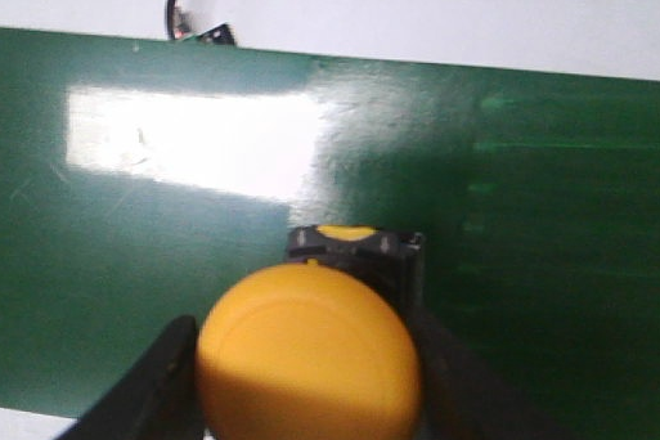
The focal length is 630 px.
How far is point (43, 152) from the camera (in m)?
0.25
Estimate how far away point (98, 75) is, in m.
0.24
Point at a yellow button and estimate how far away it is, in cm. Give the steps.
Position in the image: (310, 371)
Edge pixels: (197, 380), (418, 380)
Size in pixels = 418 - 197 = 221 px
Actual size ~ 3.5 cm
Distance = focal length * actual size / size in pixels = 630 * 3.5 / 221 = 10.0 cm
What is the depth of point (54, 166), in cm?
24.6
